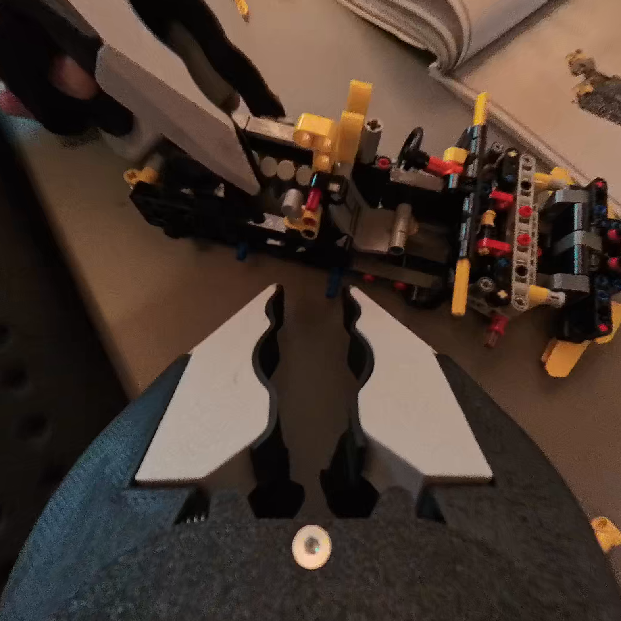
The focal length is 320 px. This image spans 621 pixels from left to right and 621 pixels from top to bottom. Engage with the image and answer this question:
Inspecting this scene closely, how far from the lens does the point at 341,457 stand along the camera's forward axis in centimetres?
14.4

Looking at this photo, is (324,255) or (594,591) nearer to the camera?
(594,591)

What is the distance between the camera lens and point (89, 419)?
0.13 metres

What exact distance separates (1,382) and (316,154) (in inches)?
6.05

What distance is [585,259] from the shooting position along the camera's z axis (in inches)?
5.58

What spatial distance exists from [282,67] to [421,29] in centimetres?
8.9

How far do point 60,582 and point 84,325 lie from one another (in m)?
0.13

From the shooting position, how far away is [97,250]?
173 mm

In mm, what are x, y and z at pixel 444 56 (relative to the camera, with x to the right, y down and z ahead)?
(82, -155, 204)

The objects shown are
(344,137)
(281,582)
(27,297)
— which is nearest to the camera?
(281,582)

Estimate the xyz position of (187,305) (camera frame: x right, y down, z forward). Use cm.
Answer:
(-6.2, -0.2, 16.5)

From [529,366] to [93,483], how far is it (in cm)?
18.0

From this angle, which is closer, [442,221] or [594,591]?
[594,591]

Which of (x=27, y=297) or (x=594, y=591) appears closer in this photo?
(x=594, y=591)

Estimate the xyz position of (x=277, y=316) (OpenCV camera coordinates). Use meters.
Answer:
(-0.012, 0.003, 0.124)

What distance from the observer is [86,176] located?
0.612 ft

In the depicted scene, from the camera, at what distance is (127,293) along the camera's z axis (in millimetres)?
167

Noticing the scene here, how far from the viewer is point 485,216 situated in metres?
0.14

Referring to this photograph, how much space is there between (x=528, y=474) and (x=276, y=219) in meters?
0.13

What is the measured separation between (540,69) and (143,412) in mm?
298

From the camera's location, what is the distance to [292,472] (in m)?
0.14

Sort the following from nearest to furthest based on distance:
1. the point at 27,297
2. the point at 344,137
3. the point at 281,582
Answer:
1. the point at 281,582
2. the point at 344,137
3. the point at 27,297

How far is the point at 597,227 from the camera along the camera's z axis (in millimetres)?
147
